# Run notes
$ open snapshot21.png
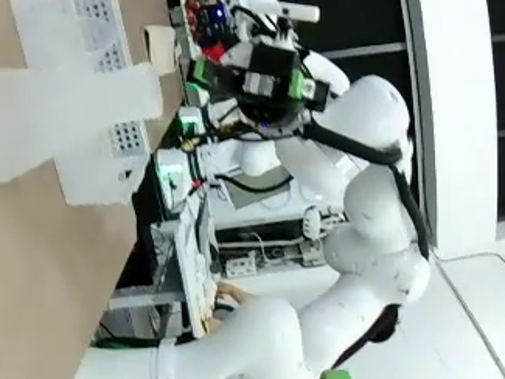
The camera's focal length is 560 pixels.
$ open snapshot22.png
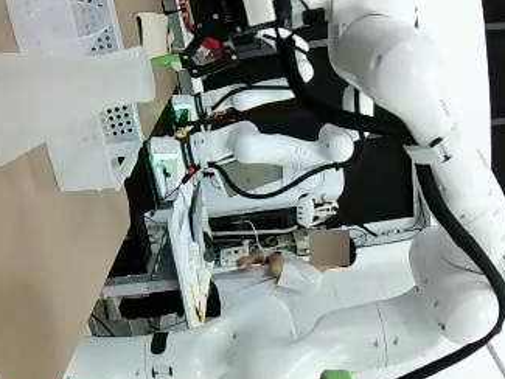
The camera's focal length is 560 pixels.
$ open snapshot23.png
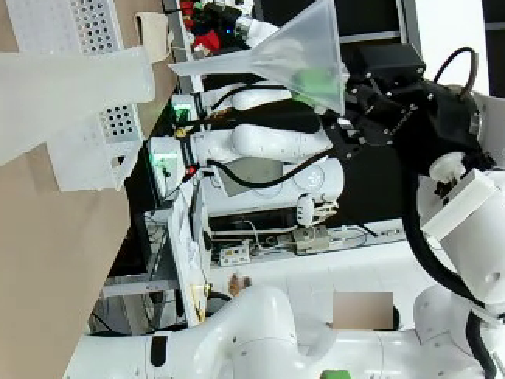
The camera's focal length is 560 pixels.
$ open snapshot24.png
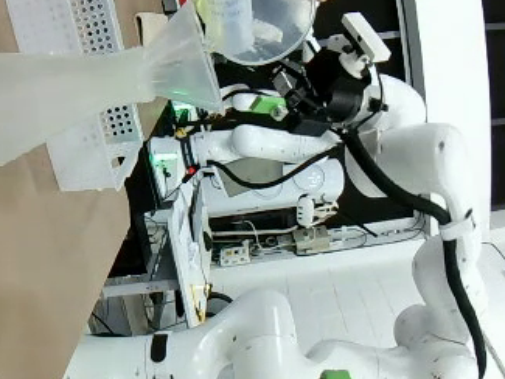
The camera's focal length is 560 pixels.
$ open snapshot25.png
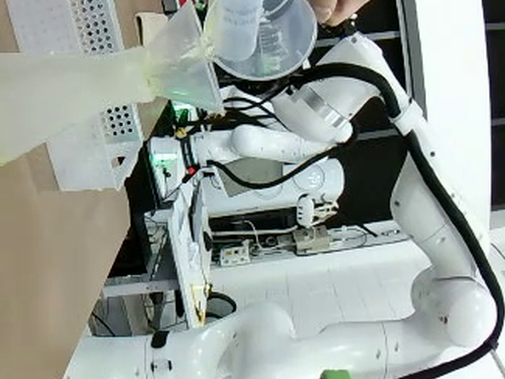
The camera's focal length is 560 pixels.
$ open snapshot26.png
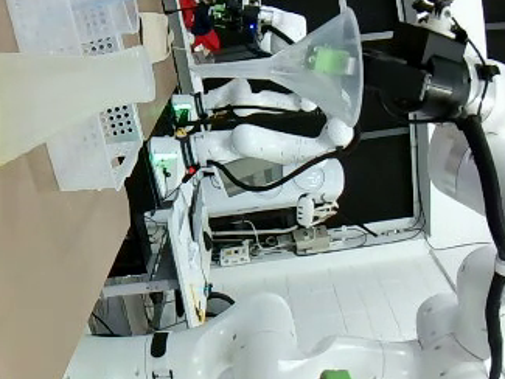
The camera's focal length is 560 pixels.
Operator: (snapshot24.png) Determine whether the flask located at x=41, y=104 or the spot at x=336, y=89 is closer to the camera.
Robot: The flask located at x=41, y=104.
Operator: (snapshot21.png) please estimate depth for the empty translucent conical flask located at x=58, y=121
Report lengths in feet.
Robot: 1.4 feet.
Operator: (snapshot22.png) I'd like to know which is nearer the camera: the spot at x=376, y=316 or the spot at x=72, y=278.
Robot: The spot at x=72, y=278.
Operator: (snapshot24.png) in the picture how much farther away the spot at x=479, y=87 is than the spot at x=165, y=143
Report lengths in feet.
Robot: 7.4 feet.
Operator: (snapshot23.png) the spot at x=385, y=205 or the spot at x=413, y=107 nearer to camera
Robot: The spot at x=413, y=107.
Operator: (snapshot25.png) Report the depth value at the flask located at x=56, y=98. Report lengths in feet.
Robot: 1.4 feet.
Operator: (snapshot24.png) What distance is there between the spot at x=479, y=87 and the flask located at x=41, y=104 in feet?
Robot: 14.3 feet.
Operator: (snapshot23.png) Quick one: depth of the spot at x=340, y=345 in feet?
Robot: 2.8 feet.
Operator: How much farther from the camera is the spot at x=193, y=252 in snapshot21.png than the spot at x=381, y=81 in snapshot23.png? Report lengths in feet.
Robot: 5.7 feet.
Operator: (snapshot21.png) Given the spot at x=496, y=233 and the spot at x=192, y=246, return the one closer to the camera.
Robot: The spot at x=192, y=246.
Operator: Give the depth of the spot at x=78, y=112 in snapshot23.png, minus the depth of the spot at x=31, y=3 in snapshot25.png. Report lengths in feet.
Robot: -0.4 feet.
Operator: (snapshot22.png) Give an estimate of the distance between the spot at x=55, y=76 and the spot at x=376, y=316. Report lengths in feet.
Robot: 2.0 feet.
